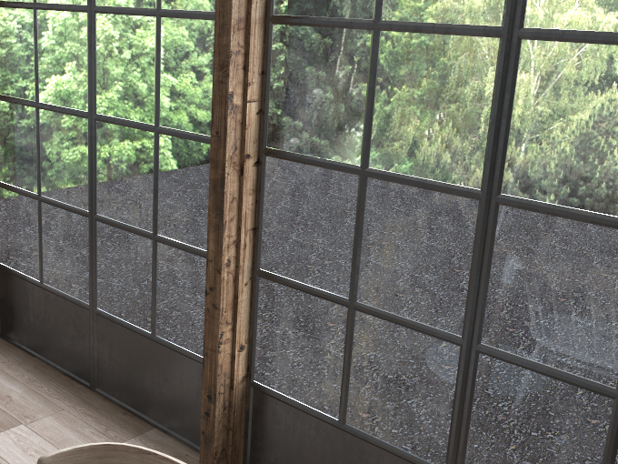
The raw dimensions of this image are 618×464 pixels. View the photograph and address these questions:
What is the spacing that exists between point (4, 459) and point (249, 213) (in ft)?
4.57

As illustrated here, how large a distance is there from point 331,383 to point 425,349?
40cm

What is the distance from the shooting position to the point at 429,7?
225cm

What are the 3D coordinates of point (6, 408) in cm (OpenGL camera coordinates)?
(-132, -77, -341)

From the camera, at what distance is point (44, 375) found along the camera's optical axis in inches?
147

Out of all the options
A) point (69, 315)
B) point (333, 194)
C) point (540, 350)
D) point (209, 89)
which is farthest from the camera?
point (69, 315)

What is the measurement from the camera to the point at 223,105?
2588 millimetres

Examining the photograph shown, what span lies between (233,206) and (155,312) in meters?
0.76

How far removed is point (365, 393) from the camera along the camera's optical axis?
2.63 metres

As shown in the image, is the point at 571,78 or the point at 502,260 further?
the point at 502,260

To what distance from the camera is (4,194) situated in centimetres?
382

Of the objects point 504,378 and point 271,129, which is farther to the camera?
point 271,129

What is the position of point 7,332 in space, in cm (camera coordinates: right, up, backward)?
(-156, -52, -403)

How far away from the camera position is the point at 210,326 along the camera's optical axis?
2814mm

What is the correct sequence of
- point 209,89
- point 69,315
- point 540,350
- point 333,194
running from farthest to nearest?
point 69,315 > point 209,89 > point 333,194 > point 540,350

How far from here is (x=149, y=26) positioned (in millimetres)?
2956

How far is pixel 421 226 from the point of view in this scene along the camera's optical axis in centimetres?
239

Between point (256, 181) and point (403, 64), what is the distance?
2.24 feet

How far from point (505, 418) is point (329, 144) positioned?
96 cm

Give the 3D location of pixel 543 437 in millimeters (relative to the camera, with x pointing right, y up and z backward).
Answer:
(630, -555, -2276)

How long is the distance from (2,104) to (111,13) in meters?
0.95

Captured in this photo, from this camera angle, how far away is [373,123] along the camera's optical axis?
7.95ft

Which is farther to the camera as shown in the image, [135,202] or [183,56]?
[135,202]
